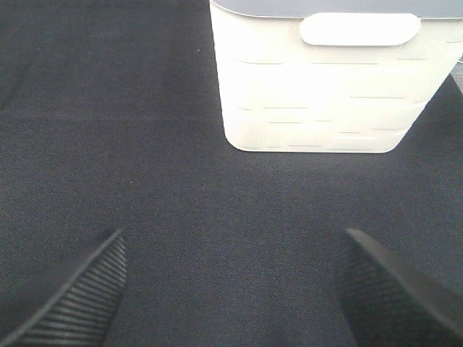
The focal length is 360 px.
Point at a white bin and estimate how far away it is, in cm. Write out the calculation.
Position in the image: (325, 87)
Edges: (218, 76), (446, 76)
Apparent size = 446 - 218 = 228 px
Real size ~ 20.1 cm
Depth = focal length * real size / apparent size = 360 * 20.1 / 228 = 31.7 cm
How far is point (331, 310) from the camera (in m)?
0.311
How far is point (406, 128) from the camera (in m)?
0.377
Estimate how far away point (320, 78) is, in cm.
31.9
